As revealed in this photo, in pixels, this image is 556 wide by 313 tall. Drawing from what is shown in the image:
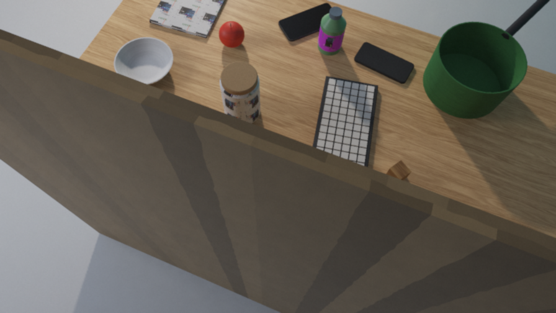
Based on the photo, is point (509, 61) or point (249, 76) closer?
point (249, 76)

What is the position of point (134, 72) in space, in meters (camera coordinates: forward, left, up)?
(1.073, 0.353, 0.206)

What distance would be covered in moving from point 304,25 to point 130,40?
45.3 centimetres

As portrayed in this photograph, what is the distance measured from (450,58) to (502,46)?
120 mm

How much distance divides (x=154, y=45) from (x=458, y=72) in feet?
2.521

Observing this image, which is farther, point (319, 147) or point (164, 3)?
point (164, 3)

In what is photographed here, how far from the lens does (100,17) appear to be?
1.979 meters

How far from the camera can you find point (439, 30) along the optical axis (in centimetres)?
199.1

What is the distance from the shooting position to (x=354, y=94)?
1.047 m

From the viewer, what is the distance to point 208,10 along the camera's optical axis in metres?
1.155

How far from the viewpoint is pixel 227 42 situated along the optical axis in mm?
1079

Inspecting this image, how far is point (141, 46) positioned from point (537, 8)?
95.6 cm

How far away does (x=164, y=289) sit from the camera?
1.487 metres

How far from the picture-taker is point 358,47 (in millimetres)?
1127

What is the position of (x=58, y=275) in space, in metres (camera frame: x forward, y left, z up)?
(1.498, 0.757, -0.409)

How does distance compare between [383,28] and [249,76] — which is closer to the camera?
[249,76]

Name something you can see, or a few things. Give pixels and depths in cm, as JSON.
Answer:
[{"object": "jar", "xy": [241, 91], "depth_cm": 89.6}, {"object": "bowl", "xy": [144, 59], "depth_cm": 109.0}, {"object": "pot", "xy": [476, 66], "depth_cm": 110.5}, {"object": "phone", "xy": [304, 22], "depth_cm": 114.7}]

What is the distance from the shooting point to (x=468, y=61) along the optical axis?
111.1 centimetres
